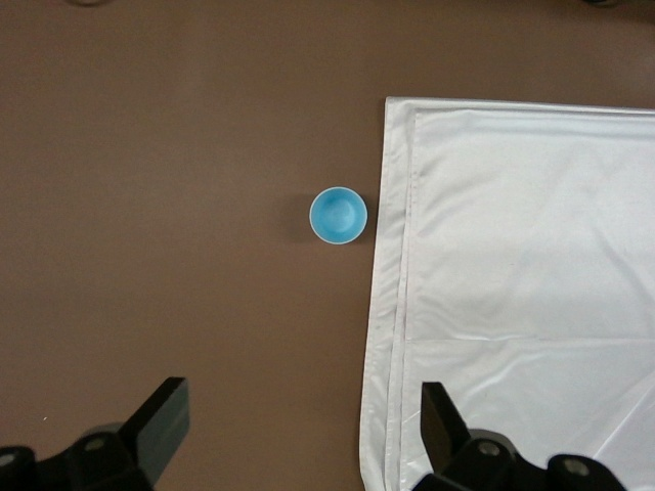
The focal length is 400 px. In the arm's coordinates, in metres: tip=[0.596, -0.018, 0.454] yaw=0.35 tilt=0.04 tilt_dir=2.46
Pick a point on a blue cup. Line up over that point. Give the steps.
Blue cup: at (338, 212)
Going straight down, the gripper lands at: (330, 273)
Offset right in the image ≈ 0.013 m
Offset up in the image ≈ 0.094 m
Image right, in the arm's axes = (cos(yaw), sin(yaw)) = (cos(0.35), sin(0.35)) = (0.939, 0.343)
Image up, in the arm's axes = (-sin(yaw), cos(yaw)) = (-0.343, 0.939)
Move = offset right × image right + offset up × image up = 0.013 × (0.939, 0.343) + 0.094 × (-0.343, 0.939) = (-0.020, 0.093) m
Target = tip + move = (0.596, -0.018) + (-0.020, 0.093) = (0.576, 0.075) m
Distance to move = √((-0.020)² + 0.093²) = 0.095 m
Already lined up (within 0.02 m)? 0.095 ≥ 0.02, so no
